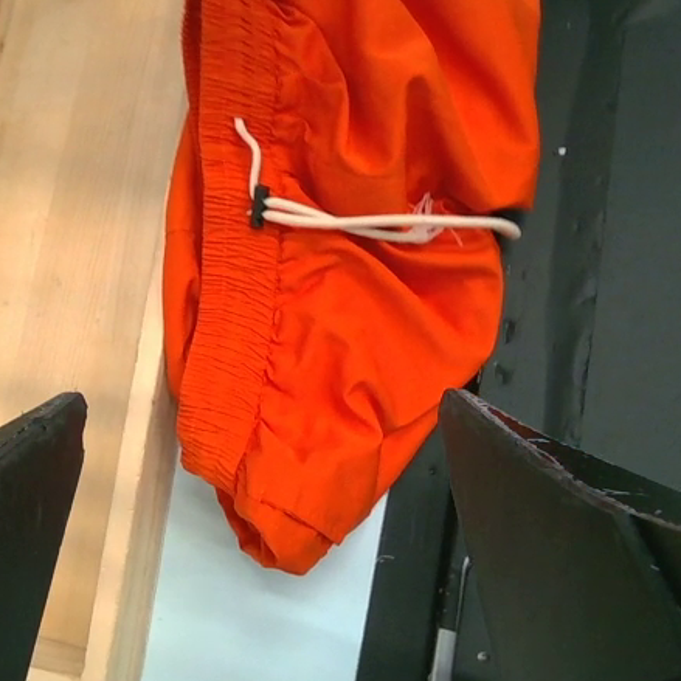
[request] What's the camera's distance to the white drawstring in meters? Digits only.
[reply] 0.351
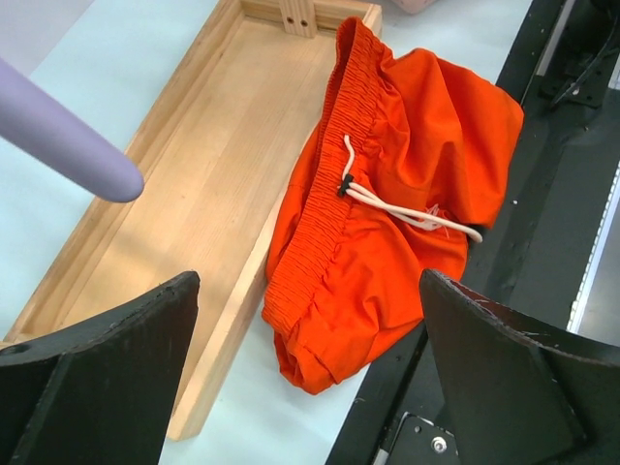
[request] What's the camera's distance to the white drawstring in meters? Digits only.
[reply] 0.387
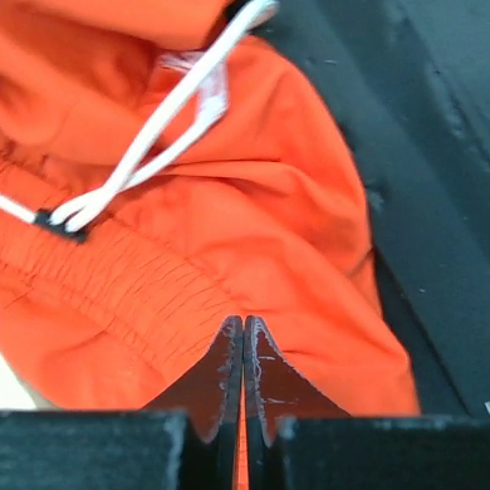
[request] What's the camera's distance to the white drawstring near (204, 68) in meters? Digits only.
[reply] 0.176
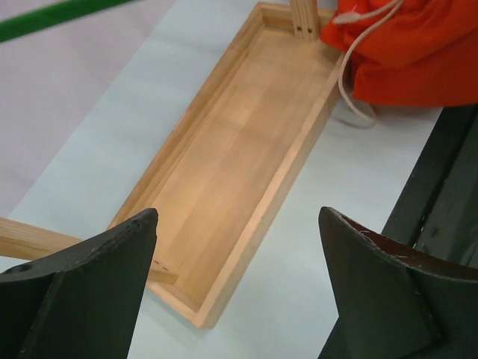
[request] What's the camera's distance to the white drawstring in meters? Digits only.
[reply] 0.426
